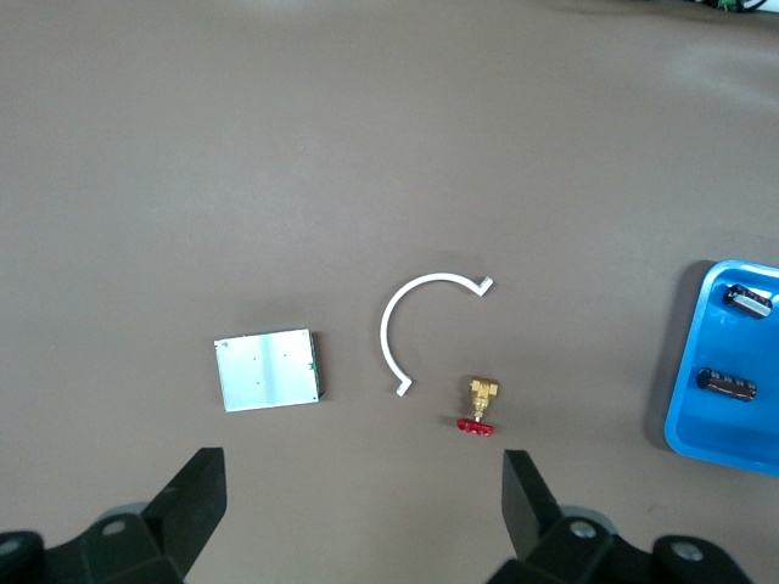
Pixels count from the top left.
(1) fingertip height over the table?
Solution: The drop is 0.490 metres.
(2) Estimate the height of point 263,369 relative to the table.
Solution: Its height is 0.036 metres.
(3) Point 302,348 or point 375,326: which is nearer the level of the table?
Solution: Point 375,326 is lower.
